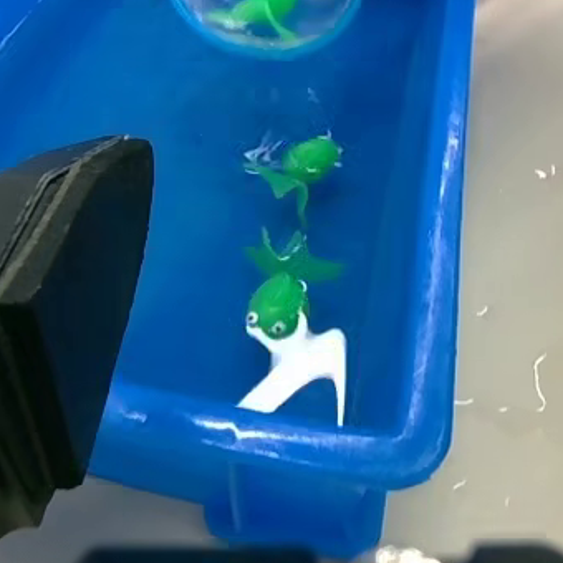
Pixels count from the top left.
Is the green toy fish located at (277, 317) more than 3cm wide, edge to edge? No
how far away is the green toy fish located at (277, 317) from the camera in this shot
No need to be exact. Approximately 19cm
